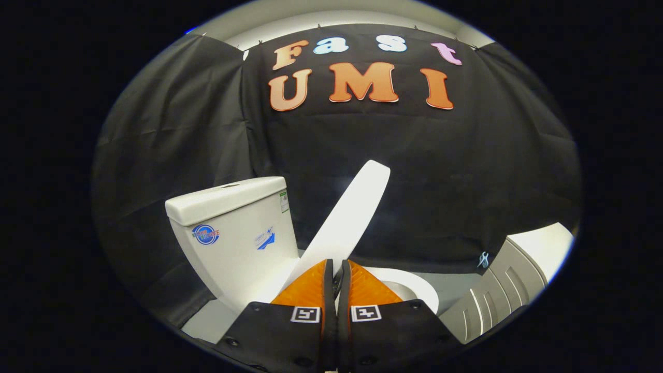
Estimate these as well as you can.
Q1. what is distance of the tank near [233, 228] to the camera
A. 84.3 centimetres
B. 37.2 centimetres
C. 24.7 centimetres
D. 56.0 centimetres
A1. B.

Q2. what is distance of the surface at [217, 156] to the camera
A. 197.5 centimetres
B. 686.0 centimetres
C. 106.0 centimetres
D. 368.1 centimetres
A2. C.

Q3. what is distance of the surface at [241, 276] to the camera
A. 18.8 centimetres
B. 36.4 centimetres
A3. B.

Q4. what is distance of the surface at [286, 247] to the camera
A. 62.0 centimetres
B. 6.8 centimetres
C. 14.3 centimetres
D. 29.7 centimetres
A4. A.

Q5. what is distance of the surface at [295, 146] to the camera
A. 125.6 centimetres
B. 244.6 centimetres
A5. A.

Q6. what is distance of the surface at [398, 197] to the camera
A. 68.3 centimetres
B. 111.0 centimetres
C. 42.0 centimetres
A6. B.

